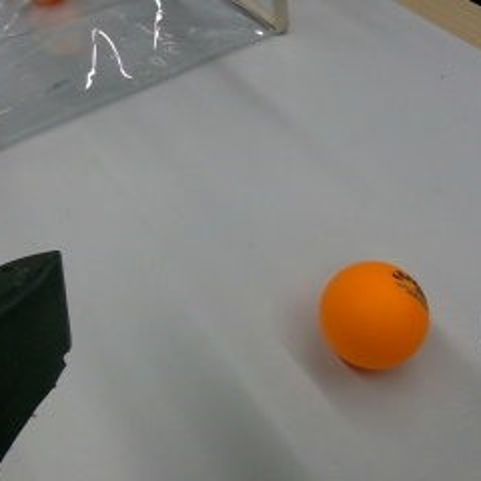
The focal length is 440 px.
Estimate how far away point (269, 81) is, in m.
0.282
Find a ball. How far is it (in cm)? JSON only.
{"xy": [373, 313], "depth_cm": 14.9}
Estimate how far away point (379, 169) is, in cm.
23.8
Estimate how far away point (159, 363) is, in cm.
17.2
